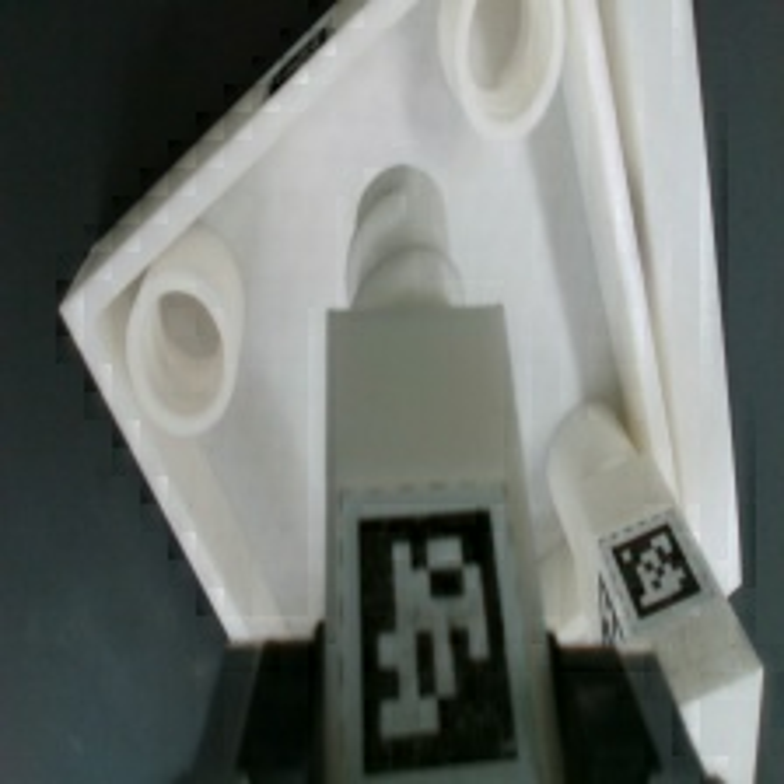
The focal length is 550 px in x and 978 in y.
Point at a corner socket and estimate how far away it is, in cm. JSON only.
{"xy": [176, 334], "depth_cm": 19.7}
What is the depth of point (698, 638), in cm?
16.4
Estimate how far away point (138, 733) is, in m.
0.255
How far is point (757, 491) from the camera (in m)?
0.263
